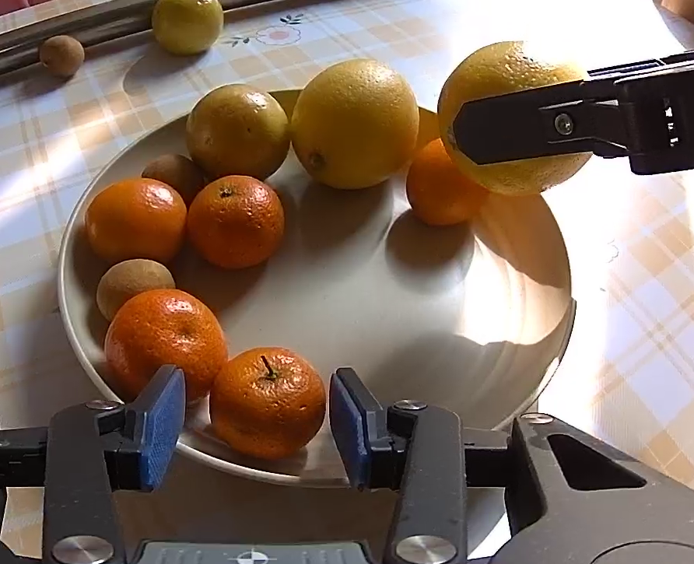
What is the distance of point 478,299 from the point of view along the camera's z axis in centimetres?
22.7

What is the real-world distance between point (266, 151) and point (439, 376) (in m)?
0.114

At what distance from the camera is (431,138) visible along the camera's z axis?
0.872 ft

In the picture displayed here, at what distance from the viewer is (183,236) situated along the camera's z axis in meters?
0.215

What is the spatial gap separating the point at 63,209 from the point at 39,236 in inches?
0.76

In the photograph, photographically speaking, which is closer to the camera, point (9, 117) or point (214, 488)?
point (214, 488)

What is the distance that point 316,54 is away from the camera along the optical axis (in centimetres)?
35.5

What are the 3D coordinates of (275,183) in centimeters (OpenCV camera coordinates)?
(-3.2, -4.4, 25.8)

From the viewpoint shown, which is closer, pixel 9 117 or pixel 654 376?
pixel 654 376

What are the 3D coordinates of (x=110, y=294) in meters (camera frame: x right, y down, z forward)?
(-0.081, 0.005, 0.189)

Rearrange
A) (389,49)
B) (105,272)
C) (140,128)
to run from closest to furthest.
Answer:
1. (105,272)
2. (140,128)
3. (389,49)

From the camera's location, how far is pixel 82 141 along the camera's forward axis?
28.4 cm

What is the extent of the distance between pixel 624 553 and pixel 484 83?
146 millimetres

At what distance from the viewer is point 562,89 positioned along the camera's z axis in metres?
0.137

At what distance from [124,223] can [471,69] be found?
0.134 m

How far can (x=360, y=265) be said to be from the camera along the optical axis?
23.4cm

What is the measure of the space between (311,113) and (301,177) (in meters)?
0.037

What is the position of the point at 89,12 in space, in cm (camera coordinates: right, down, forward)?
(-16.9, -18.2, 33.4)

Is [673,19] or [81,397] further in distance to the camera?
[673,19]

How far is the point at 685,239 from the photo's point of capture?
26.8 centimetres

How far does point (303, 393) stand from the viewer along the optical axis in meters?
0.159

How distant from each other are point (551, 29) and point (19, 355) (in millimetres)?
426

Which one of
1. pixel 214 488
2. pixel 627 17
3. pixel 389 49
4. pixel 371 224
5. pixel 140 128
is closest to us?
pixel 214 488
